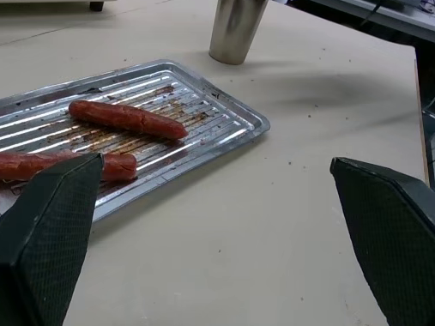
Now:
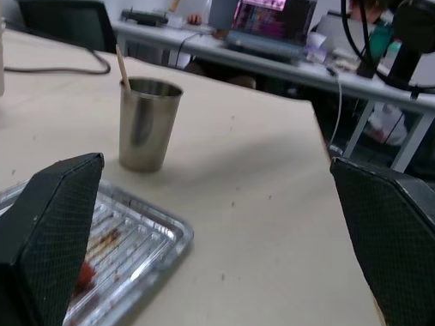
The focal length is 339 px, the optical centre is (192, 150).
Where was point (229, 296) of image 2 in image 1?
[293, 176]
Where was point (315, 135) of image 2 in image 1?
[410, 78]
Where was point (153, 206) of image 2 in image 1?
[237, 101]
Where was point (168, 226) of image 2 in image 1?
[248, 119]
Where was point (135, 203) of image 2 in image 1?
[222, 97]
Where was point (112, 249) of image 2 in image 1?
[200, 125]
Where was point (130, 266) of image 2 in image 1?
[214, 138]
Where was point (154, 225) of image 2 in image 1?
[236, 116]
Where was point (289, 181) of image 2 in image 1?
[370, 110]
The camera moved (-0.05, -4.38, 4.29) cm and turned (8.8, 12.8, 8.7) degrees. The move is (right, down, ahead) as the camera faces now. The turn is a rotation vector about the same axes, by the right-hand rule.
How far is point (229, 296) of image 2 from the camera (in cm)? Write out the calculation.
Same point in image 1: (293, 176)
Lens distortion: small
Without the rotation = (293, 176) rotated by (-8.8, -12.8, -8.7) degrees = (222, 217)
Parallax in y = 217 - 296 = -79 px
Pixels from centre = 217 - 150 = 67 px
Depth = (focal length × move down - pixels from centre × move ahead) / parallax = (339 × (-4.38) - 67 × 4.29) / (-79) = (-1484.82 - 287.43) / (-79) = -1772.25 / (-79) = 22.4 cm
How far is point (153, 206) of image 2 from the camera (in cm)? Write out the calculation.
Same point in image 1: (237, 101)
Lens distortion: small
Without the rotation = (237, 101) rotated by (-8.8, -12.8, -8.7) degrees = (157, 153)
Parallax in y = 153 - 206 = -53 px
Pixels from centre = 153 - 150 = 3 px
Depth = (focal length × move down - pixels from centre × move ahead) / parallax = (339 × (-4.38) - 3 × 4.29) / (-53) = (-1484.82 - 12.87) / (-53) = -1497.69 / (-53) = 28.3 cm
